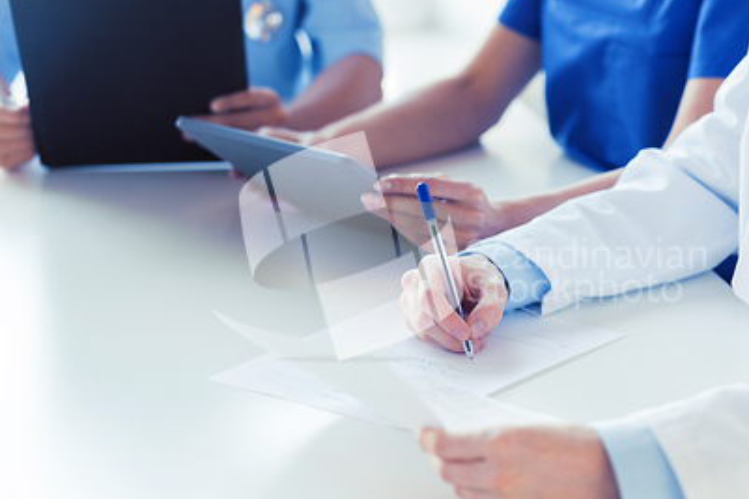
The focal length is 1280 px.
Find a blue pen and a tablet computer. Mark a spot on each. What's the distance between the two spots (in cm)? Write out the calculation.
Blue pen: pixel (441, 255), depth ≈ 96.5 cm
Tablet computer: pixel (273, 154), depth ≈ 114.4 cm
Difference across the image ≈ 17.8 cm
Depth difference = 114.4 - 96.5 = 17.9 cm
Total distance = √(difference across the image² + depth difference²) = √(17.8² + 17.9²) = 25.2 cm
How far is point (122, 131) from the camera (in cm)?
137.4
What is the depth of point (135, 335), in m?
1.002
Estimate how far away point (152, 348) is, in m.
0.981
